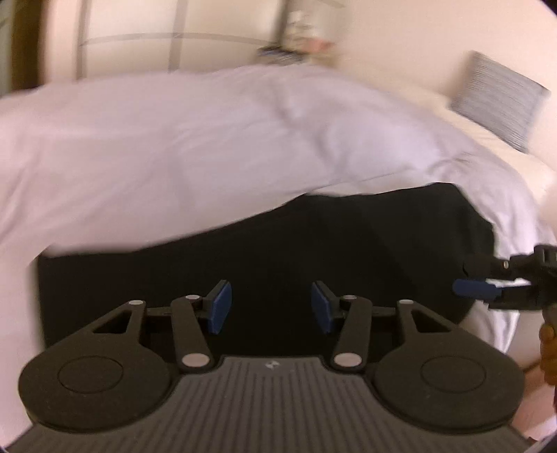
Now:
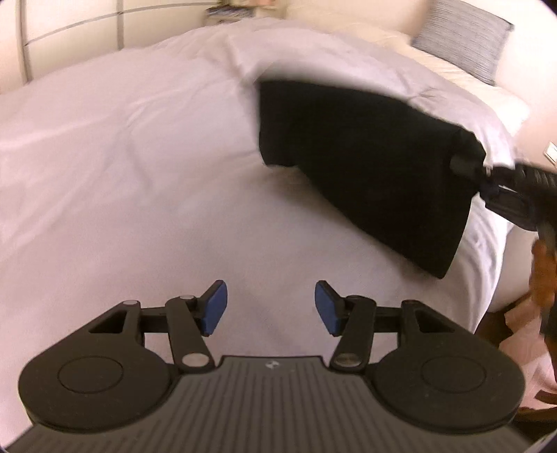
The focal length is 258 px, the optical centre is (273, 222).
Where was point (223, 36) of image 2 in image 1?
[273, 78]
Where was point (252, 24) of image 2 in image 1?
[301, 70]
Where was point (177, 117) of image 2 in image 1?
[222, 147]
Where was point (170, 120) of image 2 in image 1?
[216, 149]
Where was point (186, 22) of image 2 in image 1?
[238, 58]
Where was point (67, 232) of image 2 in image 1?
[99, 228]
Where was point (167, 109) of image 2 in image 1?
[214, 138]
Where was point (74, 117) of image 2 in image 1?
[122, 124]
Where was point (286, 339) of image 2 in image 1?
hidden
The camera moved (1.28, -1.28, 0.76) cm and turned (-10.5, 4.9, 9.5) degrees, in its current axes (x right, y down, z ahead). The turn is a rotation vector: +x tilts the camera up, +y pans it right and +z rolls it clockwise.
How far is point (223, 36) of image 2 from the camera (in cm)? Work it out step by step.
Same point in image 1: (273, 78)
Lens distortion: too large to triangulate
Estimated depth ≈ 73.5 cm
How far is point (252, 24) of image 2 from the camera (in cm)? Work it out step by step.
Same point in image 1: (301, 70)
Lens distortion: too large to triangulate
Estimated depth ≈ 100.6 cm
